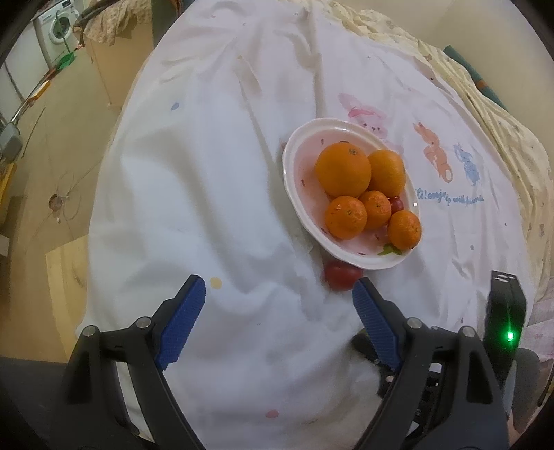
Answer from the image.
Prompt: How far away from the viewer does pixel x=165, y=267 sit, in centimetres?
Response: 14.7

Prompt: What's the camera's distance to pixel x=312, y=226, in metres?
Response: 0.192

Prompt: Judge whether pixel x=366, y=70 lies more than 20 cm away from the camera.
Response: Yes.

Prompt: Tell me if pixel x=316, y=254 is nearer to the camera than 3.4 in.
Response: No.

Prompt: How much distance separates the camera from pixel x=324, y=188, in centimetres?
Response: 22.7

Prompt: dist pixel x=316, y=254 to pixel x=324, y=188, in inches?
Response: 2.9

